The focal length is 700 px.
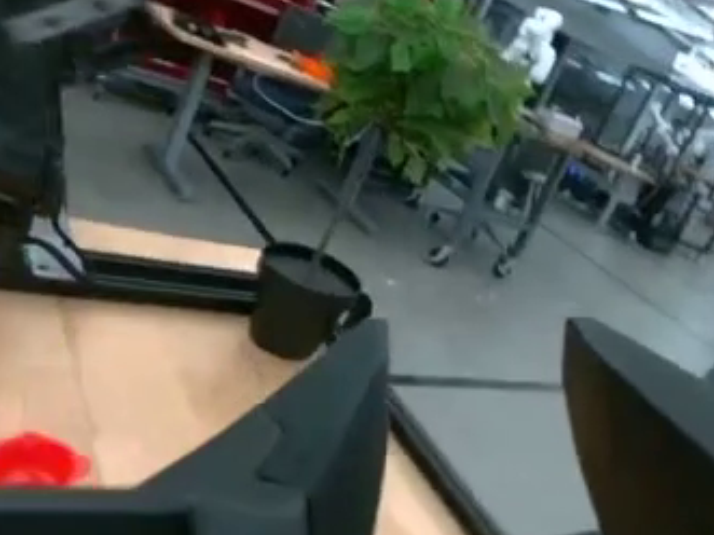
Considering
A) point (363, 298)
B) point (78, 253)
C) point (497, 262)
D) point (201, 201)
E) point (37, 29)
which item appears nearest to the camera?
point (37, 29)

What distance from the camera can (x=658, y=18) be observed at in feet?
16.77

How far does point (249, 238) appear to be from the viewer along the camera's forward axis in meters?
3.24

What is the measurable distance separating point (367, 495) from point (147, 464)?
51.3 centimetres

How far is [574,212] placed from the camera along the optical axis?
5.95 meters

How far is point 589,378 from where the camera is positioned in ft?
0.30

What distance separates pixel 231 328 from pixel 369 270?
2.67 m

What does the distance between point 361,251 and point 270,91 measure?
44.81 inches

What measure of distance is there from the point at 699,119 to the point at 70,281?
546.4cm

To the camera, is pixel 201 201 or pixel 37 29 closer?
pixel 37 29

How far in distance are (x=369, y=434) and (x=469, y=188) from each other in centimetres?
414.0

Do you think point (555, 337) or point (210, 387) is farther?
point (555, 337)

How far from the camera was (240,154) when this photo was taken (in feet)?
14.00

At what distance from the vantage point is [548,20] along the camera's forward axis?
3439 millimetres

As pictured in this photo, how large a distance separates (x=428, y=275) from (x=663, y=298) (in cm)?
228.6

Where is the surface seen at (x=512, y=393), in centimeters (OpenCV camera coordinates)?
(64.2, 51.6, 286.7)

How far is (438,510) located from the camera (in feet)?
2.11

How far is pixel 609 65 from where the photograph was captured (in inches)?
210.41

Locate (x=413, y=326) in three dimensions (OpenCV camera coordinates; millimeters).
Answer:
(252, 257, 3077)

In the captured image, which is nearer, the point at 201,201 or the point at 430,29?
the point at 430,29

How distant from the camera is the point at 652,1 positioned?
5102 mm

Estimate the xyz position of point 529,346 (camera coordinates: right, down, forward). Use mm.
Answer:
(846, 382, 3389)

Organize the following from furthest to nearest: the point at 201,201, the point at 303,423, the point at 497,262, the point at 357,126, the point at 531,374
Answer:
1. the point at 497,262
2. the point at 201,201
3. the point at 531,374
4. the point at 357,126
5. the point at 303,423
